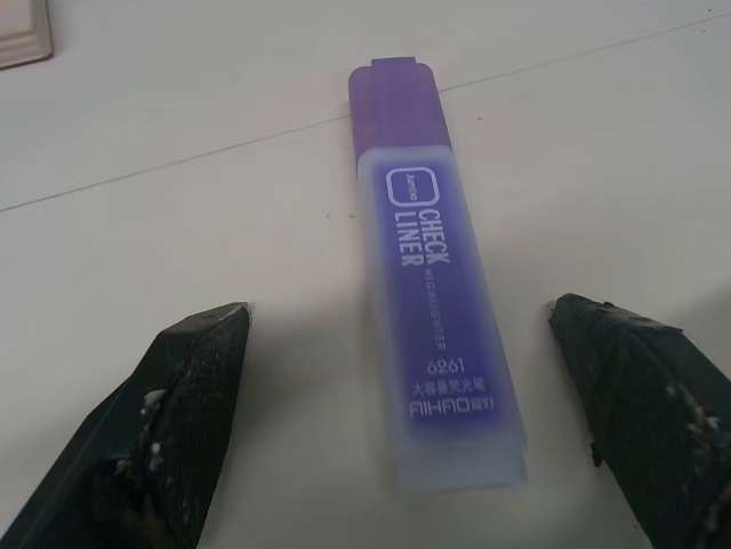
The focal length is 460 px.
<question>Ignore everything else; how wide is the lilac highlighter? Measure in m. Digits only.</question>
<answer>0.024</answer>
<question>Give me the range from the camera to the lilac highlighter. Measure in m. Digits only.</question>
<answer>0.087</answer>
